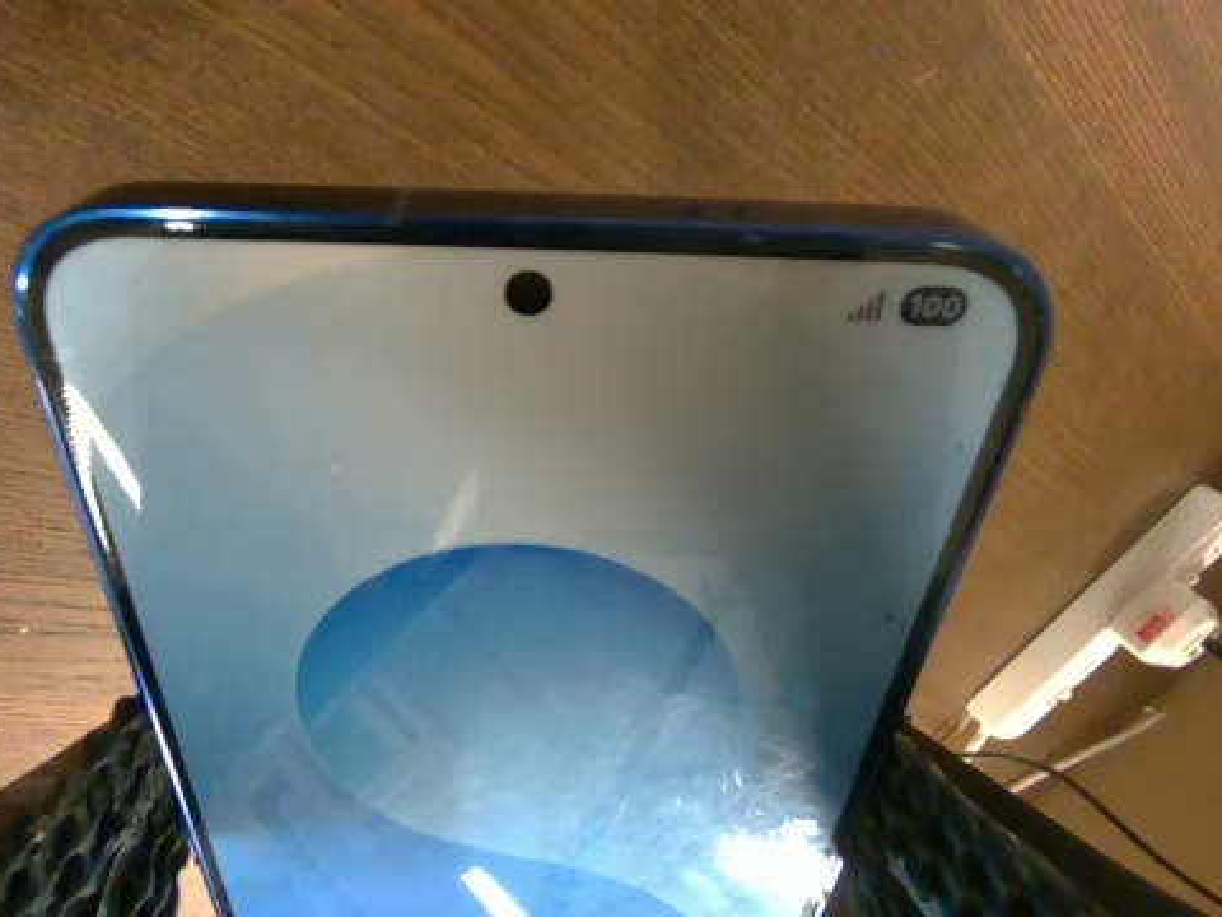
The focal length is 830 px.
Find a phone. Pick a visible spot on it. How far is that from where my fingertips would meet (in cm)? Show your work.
Where the fingertips would meet: at (528, 752), depth ≈ 9.5 cm
Phone: at (538, 459), depth ≈ 6.7 cm
Forward = object depth - fingertip depth = 6.7 - 9.5 = -2.8 cm
Right of the fingertips ≈ 0.1 cm
Down from the fingertips ≈ -3.4 cm
Distance = √(forward² + right² + down²) = √((-2.8)² + 0.1² + (-3.4)²) = 4.4 cm
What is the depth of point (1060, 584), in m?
0.507
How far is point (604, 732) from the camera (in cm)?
8.2
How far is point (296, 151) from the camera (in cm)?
17.0
